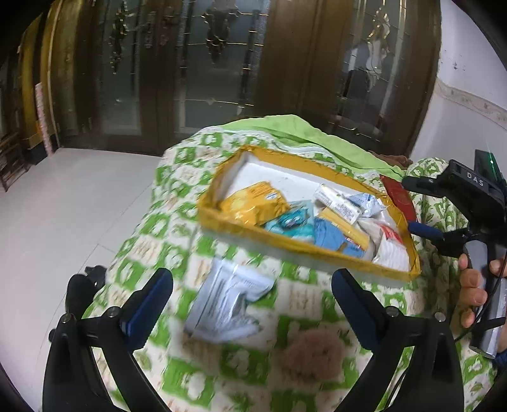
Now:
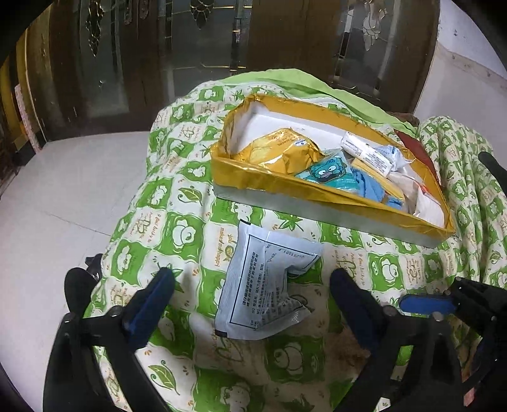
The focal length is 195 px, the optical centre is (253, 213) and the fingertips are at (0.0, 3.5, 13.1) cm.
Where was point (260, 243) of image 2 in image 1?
[228, 274]
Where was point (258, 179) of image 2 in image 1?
[230, 227]
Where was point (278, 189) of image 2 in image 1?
[246, 235]
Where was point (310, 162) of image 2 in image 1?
[279, 212]
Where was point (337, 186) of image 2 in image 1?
[295, 235]
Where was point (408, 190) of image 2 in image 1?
[375, 236]
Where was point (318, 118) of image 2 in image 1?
[301, 168]
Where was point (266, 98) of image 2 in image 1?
[256, 149]
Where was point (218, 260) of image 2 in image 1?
[196, 282]
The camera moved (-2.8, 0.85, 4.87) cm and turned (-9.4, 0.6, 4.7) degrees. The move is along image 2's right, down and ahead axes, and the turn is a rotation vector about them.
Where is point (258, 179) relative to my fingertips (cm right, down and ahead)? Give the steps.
Match in image 1: (230, 227)
Lens distortion: small
Corrected for the turn = (230, 227) rotated by (9.4, -0.6, -4.7) degrees = (228, 197)
Parallax in x = 228 - 258 = -30 px
Pixels from centre = 228 - 253 = -25 px
Depth = (focal length * move right - pixels from centre * move ahead) / parallax = (195 * (-2.8) - (-25) * 4.87) / (-30) = (-546 - (-121.75)) / (-30) = -424.25 / (-30) = 14.1 cm
Right of the camera = (x - centre x) * depth / focal length = (258 - 253) * 14.1 / 195 = 0.4 cm
Down from the camera = (y - centre y) * depth / focal length = (179 - 213) * 14.1 / 195 = -2.5 cm
Offset = (right, down, depth) - fingertips = (0.4, -2.5, 14.1) - (0.0, 3.5, 13.1) = (0.4, -6.0, 1.0) cm
If I closed now, would that point be between the fingertips? no
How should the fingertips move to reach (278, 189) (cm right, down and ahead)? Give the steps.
Match in image 1: (246, 235)
Lens distortion: small
Corrected for the turn = (246, 235) rotated by (9.4, -0.6, -4.7) degrees = (245, 204)
Parallax in x = 245 - 278 = -33 px
Pixels from centre = 245 - 253 = -8 px
Depth = (focal length * move right - pixels from centre * move ahead) / parallax = (195 * (-2.8) - (-8) * 4.87) / (-33) = (-546 - (-38.96)) / (-33) = -507.04 / (-33) = 15.4 cm
Right of the camera = (x - centre x) * depth / focal length = (278 - 253) * 15.4 / 195 = 2.0 cm
Down from the camera = (y - centre y) * depth / focal length = (189 - 213) * 15.4 / 195 = -1.9 cm
Offset = (right, down, depth) - fingertips = (2.0, -1.9, 15.4) - (0.0, 3.5, 13.1) = (2.0, -5.4, 2.3) cm
If I closed now, would that point be between the fingertips? no
